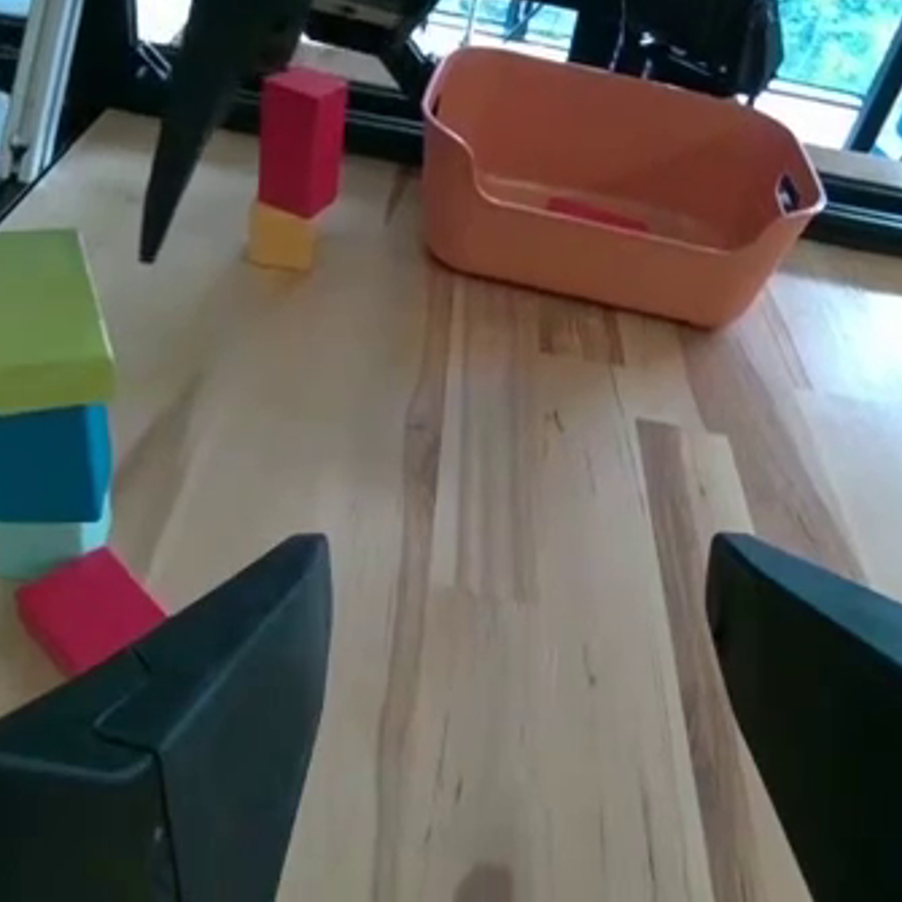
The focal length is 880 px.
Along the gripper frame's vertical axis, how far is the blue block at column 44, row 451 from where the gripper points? down 3.7cm
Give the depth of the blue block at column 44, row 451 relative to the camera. 24.1cm
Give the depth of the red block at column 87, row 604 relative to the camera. 26.1cm
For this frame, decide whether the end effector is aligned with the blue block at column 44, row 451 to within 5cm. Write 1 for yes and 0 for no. 0
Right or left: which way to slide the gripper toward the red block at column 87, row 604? left
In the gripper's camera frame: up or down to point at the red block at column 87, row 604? down
